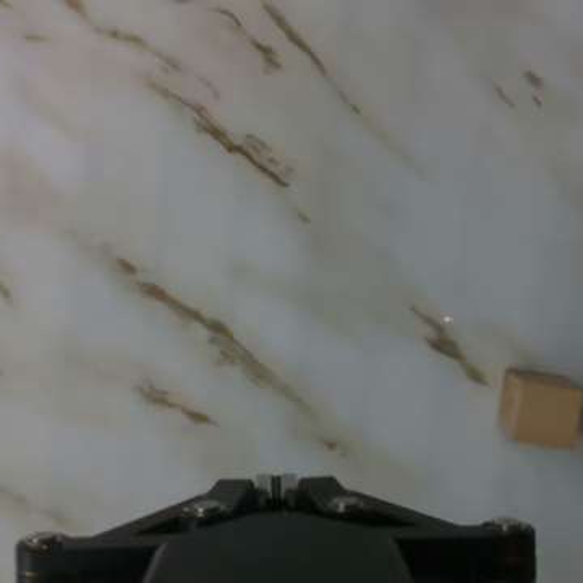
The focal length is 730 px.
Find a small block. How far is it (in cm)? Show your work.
Position in the image: (541, 397)
Edge pixels: (535, 442), (545, 375)
Size in the image = √((545 - 535)² + (442 - 375)²) = 68 px
Physical size ≈ 3.4 cm
Depth = focal length × physical size / size in the image = 730 × 3.4 / 68 = 36.5 cm
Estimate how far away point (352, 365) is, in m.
0.390
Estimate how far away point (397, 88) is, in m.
0.375
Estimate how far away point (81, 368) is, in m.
0.392
